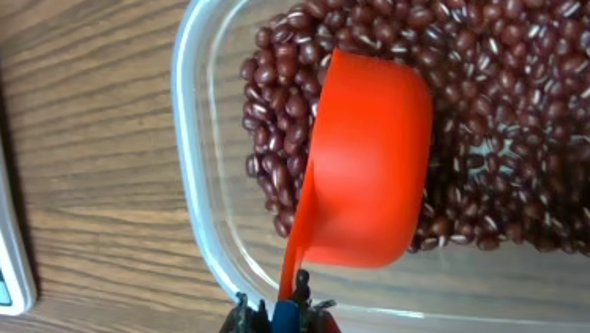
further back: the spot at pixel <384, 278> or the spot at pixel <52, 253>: The spot at pixel <52, 253>.
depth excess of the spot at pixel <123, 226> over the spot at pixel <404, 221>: 13.8 centimetres.
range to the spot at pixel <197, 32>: 15.0 centimetres.
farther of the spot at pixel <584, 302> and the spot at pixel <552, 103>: The spot at pixel <584, 302>.
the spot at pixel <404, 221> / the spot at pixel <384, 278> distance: 8.6 centimetres.
